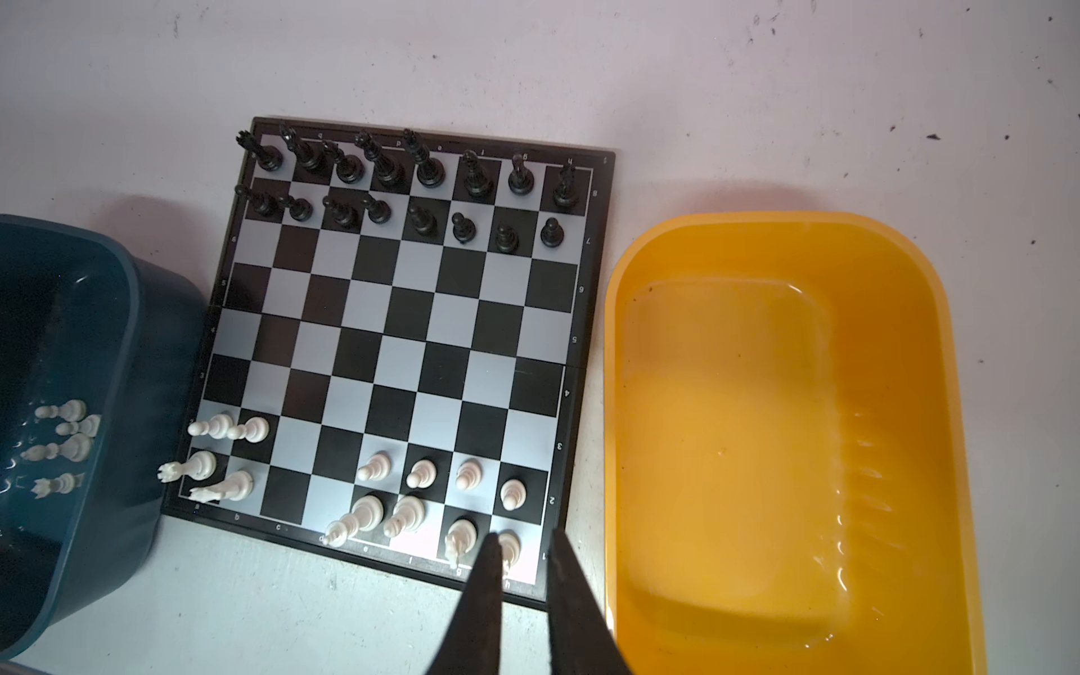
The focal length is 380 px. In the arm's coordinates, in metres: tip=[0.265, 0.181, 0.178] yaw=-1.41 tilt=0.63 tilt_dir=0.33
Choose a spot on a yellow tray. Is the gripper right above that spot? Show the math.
Yellow tray: at (789, 540)
Where the gripper would land: (544, 458)
Gap right in the image ≈ 0.150 m
Gap up in the image ≈ -0.048 m
Image right, in the arm's axes = (cos(yaw), sin(yaw)) = (cos(-1.41), sin(-1.41)) = (0.160, -0.987)
Image up, in the arm's axes = (-sin(yaw), cos(yaw)) = (0.987, 0.160)
Move = gap right × image right + gap up × image up = 0.150 × (0.160, -0.987) + (-0.048) × (0.987, 0.160) = (-0.023, -0.156) m
Goal = tip + move = (0.265, 0.181) + (-0.023, -0.156) = (0.242, 0.025) m
Length of the move = √((-0.023)² + (-0.156)²) = 0.158 m
Lined up (within 0.02 m)? 0.158 ≥ 0.02, so no
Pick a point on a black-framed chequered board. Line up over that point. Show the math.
Black-framed chequered board: at (399, 343)
Where the gripper would land: (544, 458)
Gap right in the image ≈ -0.099 m
Gap up in the image ≈ 0.072 m
Image right, in the arm's axes = (cos(yaw), sin(yaw)) = (cos(-1.41), sin(-1.41)) = (0.160, -0.987)
Image up, in the arm's axes = (-sin(yaw), cos(yaw)) = (0.987, 0.160)
Move = gap right × image right + gap up × image up = -0.099 × (0.160, -0.987) + 0.072 × (0.987, 0.160) = (0.055, 0.109) m
Goal = tip + move = (0.265, 0.181) + (0.055, 0.109) = (0.320, 0.290) m
Length of the move = √(0.055² + 0.109²) = 0.122 m
Lined up before moving (within 0.02 m)? 0.122 ≥ 0.02, so no
